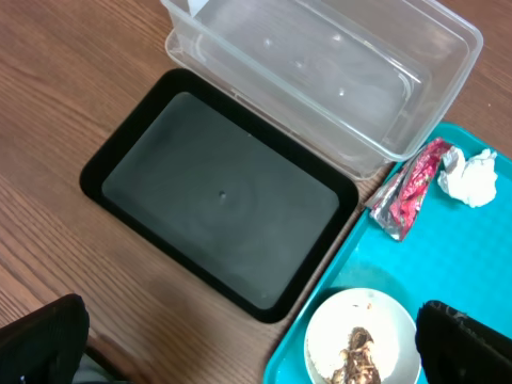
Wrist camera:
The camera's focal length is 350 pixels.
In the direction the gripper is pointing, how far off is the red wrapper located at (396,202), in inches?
11.3 in
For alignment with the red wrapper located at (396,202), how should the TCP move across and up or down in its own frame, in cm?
Right: 16.6 cm and down: 11.5 cm
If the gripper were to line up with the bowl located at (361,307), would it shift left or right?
Right
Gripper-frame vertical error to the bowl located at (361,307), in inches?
Down: 8.3 in
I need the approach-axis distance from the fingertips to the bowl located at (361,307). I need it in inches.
8.6 in
